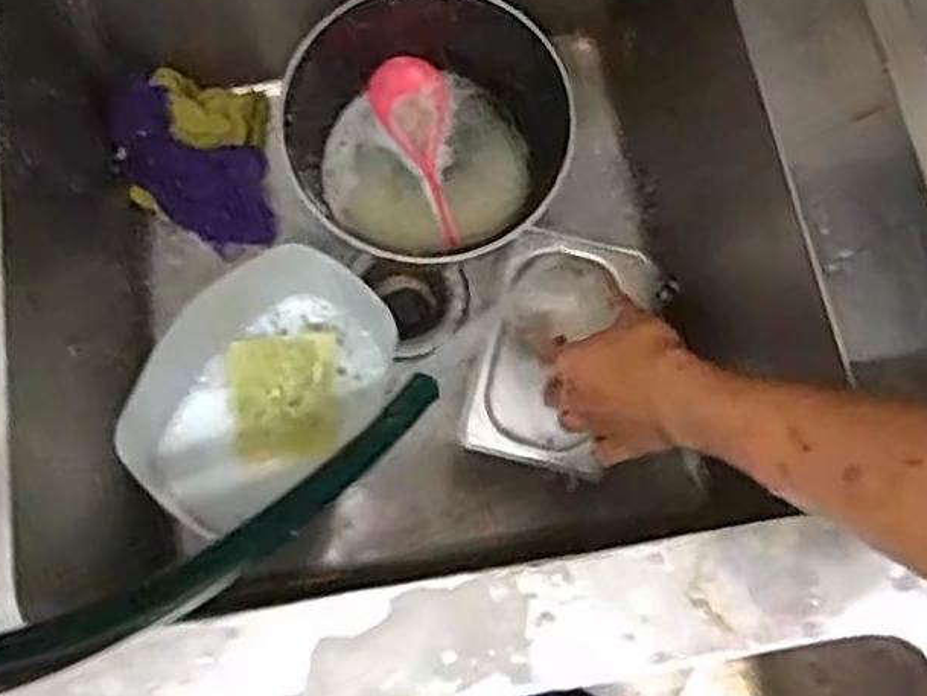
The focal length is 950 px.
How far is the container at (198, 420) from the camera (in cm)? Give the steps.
Endpoints: (136, 483), (367, 285)
Physical size ≈ 22.1 cm
Apparent size = √((367 - 136)² + (483 - 285)²) = 304 px
Depth = focal length × physical size / apparent size = 950 × 22.1 / 304 = 69.1 cm
